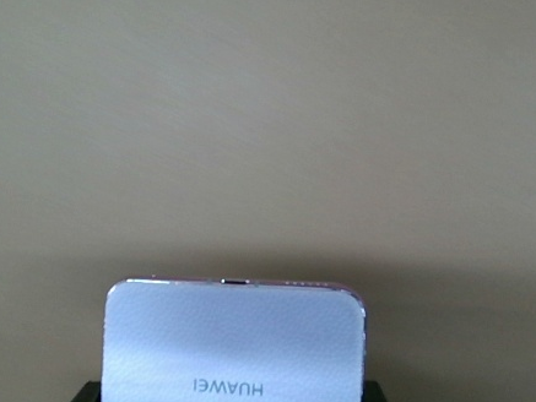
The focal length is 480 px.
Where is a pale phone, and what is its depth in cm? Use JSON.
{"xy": [234, 378], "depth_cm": 13.1}
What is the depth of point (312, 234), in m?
0.21
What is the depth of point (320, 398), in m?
0.13
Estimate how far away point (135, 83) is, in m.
0.20
